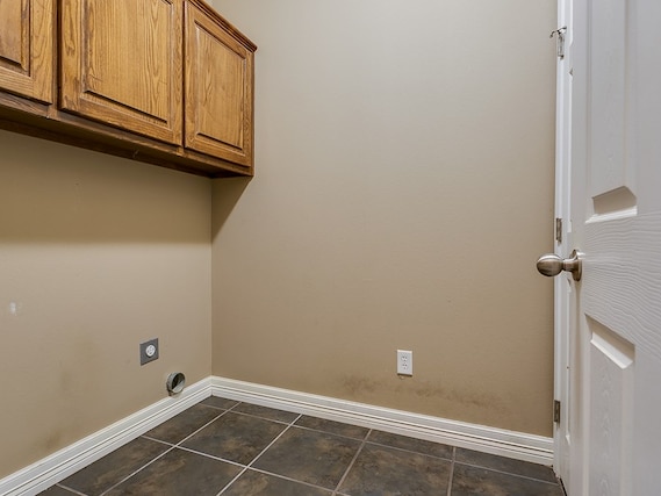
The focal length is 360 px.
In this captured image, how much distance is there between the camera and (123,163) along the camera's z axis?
163 centimetres

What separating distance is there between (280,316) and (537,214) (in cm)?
134

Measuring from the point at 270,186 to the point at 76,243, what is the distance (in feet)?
3.17

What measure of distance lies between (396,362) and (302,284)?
626mm

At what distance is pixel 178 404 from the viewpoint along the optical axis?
6.29 feet

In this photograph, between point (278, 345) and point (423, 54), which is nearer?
point (423, 54)

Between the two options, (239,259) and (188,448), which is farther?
(239,259)

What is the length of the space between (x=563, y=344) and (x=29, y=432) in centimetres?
202

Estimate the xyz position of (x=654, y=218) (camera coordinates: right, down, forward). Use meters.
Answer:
(0.38, -0.03, 0.44)

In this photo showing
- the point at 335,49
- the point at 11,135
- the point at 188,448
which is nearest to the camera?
the point at 11,135

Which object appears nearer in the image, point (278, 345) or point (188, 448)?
point (188, 448)

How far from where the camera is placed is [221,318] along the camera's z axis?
85.0 inches

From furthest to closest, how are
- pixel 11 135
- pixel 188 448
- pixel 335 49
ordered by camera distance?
pixel 335 49 → pixel 188 448 → pixel 11 135

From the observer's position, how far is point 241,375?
2115 millimetres

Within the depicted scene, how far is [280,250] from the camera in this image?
2006 millimetres

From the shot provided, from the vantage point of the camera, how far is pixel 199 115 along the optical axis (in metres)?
1.66

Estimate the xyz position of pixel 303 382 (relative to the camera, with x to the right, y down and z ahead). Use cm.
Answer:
(-15, 74, 198)

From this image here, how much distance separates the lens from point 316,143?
6.28ft

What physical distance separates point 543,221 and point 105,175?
189cm

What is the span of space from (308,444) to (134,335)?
0.96 meters

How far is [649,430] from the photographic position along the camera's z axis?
1.50 feet

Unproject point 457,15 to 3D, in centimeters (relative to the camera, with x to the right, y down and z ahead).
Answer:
(57, -105, 166)

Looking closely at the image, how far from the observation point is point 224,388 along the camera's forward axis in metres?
2.14
